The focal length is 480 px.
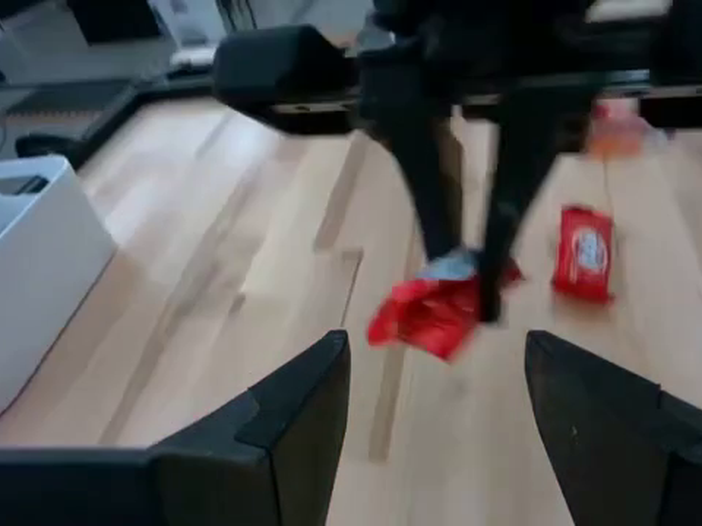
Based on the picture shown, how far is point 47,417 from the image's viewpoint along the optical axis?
31.4 centimetres

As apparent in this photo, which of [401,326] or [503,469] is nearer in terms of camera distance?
[401,326]

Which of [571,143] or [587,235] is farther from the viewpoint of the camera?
[587,235]

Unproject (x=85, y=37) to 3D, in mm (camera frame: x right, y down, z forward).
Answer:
(-2142, -1837, 4055)

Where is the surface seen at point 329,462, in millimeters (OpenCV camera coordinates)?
(-4, 36, 86)

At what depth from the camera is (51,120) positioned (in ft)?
10.21

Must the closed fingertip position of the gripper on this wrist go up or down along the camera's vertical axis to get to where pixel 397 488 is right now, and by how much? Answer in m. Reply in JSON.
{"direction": "down", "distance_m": 0.090}

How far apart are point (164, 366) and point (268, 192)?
18.4cm

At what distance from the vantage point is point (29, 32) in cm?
466.3

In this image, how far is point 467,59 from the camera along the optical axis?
0.15 meters

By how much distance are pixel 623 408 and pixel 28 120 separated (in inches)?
151.41

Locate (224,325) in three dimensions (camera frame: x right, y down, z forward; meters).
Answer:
(-0.086, 0.043, 0.334)

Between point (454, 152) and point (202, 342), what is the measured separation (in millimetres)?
225

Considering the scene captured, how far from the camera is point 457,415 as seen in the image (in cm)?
24.6

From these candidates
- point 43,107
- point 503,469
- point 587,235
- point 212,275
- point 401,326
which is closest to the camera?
point 401,326

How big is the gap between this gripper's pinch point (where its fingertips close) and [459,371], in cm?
16.7

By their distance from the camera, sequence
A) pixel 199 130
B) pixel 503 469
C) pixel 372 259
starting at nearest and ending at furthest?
pixel 503 469
pixel 372 259
pixel 199 130

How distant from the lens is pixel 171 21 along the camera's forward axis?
3.51 meters

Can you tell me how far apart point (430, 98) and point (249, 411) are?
121 millimetres

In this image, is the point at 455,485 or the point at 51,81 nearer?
the point at 455,485

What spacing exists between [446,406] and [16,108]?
400.0cm

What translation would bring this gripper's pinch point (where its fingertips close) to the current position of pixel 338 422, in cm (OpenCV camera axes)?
(-2.3, 1.1, -1.6)

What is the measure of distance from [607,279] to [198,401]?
0.26 metres

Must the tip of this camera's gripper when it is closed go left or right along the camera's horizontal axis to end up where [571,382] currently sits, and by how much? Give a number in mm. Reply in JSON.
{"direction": "right", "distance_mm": 18}

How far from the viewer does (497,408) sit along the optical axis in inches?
9.57

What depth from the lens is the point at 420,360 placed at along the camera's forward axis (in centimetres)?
27.6

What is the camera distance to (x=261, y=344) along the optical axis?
31.4 centimetres
